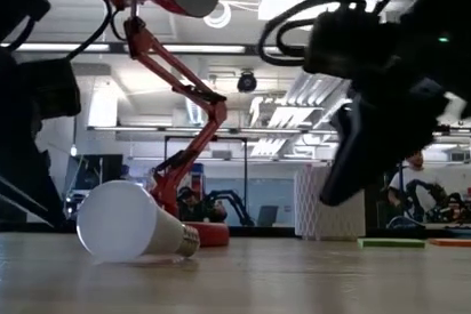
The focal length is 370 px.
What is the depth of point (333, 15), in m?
0.255
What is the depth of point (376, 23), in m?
0.248
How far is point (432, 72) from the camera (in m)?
0.193
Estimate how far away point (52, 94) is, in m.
0.326
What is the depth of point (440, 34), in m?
0.194
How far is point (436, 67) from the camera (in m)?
0.193
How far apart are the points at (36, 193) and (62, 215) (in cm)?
4.5
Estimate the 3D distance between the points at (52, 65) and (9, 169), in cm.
10.6
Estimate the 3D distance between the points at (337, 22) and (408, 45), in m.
0.066
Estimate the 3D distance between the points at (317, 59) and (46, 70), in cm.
22.5
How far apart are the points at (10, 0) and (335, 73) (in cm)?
27.3
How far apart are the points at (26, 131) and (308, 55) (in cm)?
21.9
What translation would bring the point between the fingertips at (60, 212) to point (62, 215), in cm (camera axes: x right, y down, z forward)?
-0.5, 0.3, 1.7
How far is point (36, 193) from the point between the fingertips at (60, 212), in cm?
3.0
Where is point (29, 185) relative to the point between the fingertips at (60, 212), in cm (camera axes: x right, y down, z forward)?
-1.2, -2.2, -2.5
